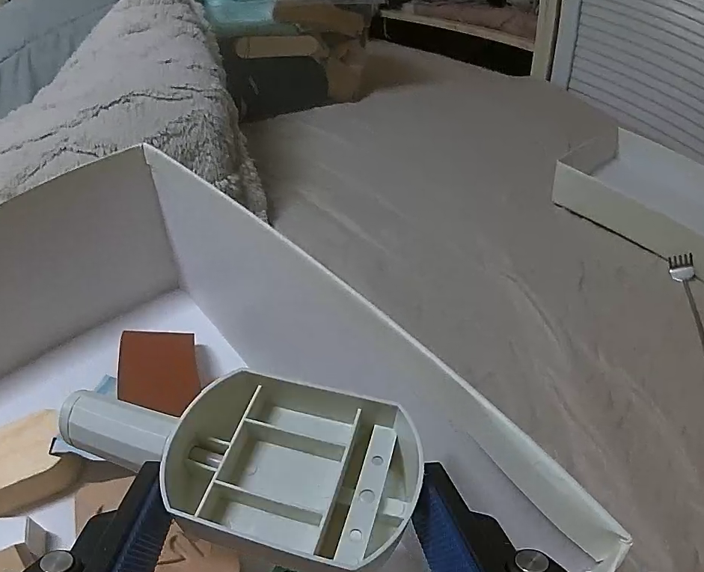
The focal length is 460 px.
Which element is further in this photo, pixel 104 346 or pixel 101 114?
pixel 101 114

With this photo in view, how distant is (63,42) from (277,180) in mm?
548

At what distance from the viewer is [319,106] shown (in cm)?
72.6

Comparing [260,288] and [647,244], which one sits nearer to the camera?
[260,288]

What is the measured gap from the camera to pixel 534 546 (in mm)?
108

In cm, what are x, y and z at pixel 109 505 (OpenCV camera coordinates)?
(-10.7, 9.6, 16.8)

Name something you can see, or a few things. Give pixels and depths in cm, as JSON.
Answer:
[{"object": "grey compartment scoop", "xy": [291, 475], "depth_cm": 10.8}]

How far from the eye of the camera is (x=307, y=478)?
4.23 inches

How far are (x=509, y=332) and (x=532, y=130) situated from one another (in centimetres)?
48.5

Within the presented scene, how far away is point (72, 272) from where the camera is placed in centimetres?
25.9

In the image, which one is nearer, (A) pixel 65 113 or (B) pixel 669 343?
(B) pixel 669 343

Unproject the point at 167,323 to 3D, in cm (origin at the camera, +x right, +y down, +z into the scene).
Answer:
(-12.5, 2.4, 29.6)

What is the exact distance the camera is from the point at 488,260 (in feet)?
1.28

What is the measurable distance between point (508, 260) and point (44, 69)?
78.9cm

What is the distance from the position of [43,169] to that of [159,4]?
262mm

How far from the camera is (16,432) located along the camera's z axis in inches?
7.62

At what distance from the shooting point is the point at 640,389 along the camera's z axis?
0.911ft

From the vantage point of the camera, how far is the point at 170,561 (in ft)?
0.51
